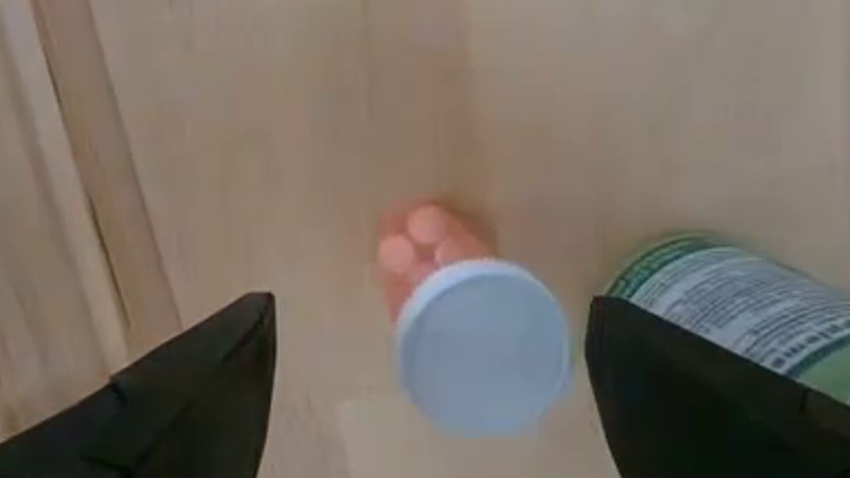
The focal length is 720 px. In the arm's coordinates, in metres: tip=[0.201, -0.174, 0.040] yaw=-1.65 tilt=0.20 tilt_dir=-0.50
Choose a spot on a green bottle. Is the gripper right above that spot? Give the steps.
Green bottle: pixel (785, 333)
Spot straight below the gripper: (438, 313)
Offset right in the picture ~ 0.064 m
Offset up in the picture ~ -0.007 m
Picture right, in the arm's axes = (cos(yaw), sin(yaw)) = (cos(-1.65), sin(-1.65)) = (-0.079, -0.997)
Picture up, in the arm's axes = (-sin(yaw), cos(yaw)) = (0.997, -0.079)
Move = offset right * picture right + offset up * picture up = 0.064 * (-0.079, -0.997) + (-0.007) * (0.997, -0.079) = (-0.012, -0.063) m
Goal = tip + move = (0.201, -0.174) + (-0.012, -0.063) = (0.189, -0.237) m
Length of the move = sqrt((-0.012)**2 + (-0.063)**2) = 0.064 m
Lined up (within 0.02 m)? 0.064 >= 0.02, so no
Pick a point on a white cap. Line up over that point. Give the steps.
White cap: pixel (476, 346)
Spot straight below the gripper: (438, 313)
Offset right in the picture ~ 0.007 m
Offset up in the picture ~ -0.007 m
Picture right, in the arm's axes = (cos(yaw), sin(yaw)) = (cos(-1.65), sin(-1.65)) = (-0.079, -0.997)
Picture up, in the arm's axes = (-sin(yaw), cos(yaw)) = (0.997, -0.079)
Move = offset right * picture right + offset up * picture up = 0.007 * (-0.079, -0.997) + (-0.007) * (0.997, -0.079) = (-0.008, -0.006) m
Goal = tip + move = (0.201, -0.174) + (-0.008, -0.006) = (0.193, -0.180) m
Length of the move = sqrt((-0.008)**2 + (-0.006)**2) = 0.010 m
Already lined up (within 0.02 m)? 0.010 < 0.02, so yes
